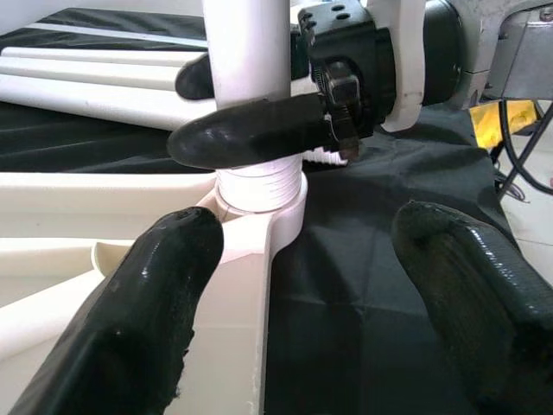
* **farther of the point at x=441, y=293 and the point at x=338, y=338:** point at x=338, y=338
